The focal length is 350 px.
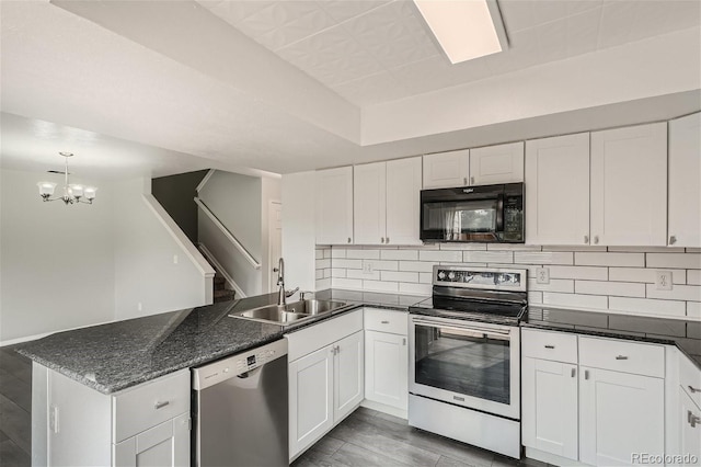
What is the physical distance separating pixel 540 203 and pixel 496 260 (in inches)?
23.2

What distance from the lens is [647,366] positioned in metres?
1.91

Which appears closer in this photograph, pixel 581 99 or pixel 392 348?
pixel 581 99

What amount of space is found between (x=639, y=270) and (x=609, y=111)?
1.12 metres

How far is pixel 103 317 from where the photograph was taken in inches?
225

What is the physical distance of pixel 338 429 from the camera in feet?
8.69

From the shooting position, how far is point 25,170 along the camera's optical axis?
4.82 meters

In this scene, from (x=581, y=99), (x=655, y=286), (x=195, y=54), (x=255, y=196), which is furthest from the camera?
(x=255, y=196)

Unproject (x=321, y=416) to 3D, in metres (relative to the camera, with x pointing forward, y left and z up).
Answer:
(2.40, 0.20, -1.24)

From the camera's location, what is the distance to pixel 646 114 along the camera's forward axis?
1982 millimetres

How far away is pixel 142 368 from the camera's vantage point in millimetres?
1434

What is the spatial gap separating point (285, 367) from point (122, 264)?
4.99m

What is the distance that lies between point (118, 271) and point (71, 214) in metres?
1.11

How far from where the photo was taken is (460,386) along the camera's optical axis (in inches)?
95.4

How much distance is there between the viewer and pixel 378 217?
10.3 ft

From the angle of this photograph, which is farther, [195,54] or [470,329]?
[470,329]

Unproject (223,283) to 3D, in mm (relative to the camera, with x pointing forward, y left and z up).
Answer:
(6133, 2206, -869)

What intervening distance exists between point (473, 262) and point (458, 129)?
1.17m

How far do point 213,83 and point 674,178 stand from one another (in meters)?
2.55

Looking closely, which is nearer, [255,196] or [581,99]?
[581,99]

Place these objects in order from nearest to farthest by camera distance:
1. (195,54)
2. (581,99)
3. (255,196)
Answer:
(195,54)
(581,99)
(255,196)

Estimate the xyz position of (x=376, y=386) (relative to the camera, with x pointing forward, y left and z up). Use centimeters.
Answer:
(283, -21, -123)

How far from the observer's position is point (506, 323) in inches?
88.6
